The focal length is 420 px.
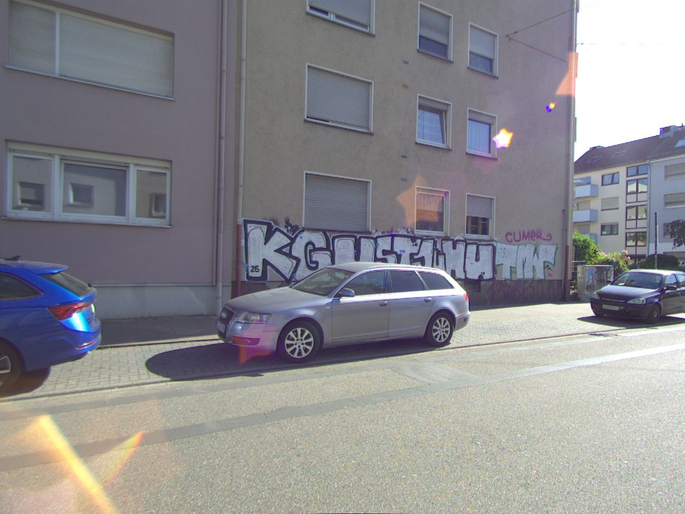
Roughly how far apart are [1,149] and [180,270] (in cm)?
387

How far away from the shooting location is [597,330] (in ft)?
31.7

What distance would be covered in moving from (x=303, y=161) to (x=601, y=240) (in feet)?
156

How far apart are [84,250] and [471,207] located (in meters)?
11.2

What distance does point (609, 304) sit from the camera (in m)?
11.6

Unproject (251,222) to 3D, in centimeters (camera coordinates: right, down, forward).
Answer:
(-226, -83, 1055)

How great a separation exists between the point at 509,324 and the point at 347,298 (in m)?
5.00

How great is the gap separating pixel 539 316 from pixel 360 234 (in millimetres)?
5466

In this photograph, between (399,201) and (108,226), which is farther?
(399,201)

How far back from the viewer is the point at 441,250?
13.4m

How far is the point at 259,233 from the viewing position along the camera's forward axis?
10.6 m

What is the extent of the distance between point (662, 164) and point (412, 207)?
40669 mm

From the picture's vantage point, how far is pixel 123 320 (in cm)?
894

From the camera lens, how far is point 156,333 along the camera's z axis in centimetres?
781

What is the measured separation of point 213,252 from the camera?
33.0 feet

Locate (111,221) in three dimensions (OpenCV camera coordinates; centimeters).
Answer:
(-487, -71, 912)

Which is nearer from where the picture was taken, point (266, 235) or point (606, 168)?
point (266, 235)

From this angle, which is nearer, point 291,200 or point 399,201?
point 291,200

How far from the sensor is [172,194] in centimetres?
966

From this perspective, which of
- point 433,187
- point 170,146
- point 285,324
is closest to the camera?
point 285,324

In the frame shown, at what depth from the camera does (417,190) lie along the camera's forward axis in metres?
13.2

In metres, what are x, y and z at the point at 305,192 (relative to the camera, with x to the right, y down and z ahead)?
(-0.99, -1.64, 11.34)

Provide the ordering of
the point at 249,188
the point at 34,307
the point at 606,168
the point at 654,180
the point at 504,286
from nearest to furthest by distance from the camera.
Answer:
the point at 34,307, the point at 249,188, the point at 504,286, the point at 654,180, the point at 606,168
